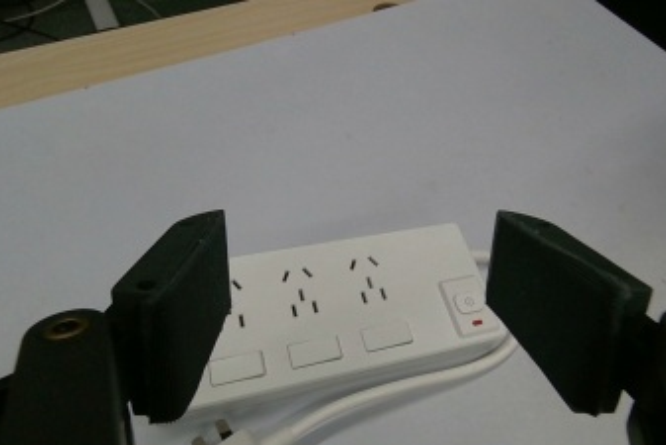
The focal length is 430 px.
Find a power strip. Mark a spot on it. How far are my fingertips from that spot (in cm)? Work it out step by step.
Where the fingertips would meet: at (370, 245), depth ≈ 11.2 cm
Power strip: at (358, 313), depth ≈ 26.1 cm
Ahead = object depth − fingertip depth = 26.1 − 11.2 = 14.9 cm
Right of the fingertips ≈ 0.6 cm
Down from the fingertips ≈ 4.4 cm
Straight-line distance = √(ahead² + right² + down²) = √(14.9² + 0.6² + 4.4²) = 15.5 cm
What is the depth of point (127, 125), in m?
0.343
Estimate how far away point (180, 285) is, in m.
0.077
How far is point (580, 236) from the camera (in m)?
0.344
